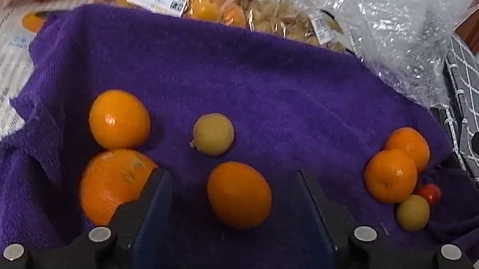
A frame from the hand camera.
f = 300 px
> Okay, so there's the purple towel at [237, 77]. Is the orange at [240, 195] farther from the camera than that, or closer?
closer
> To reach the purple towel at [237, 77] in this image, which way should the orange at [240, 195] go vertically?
up
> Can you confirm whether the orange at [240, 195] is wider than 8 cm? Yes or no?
no
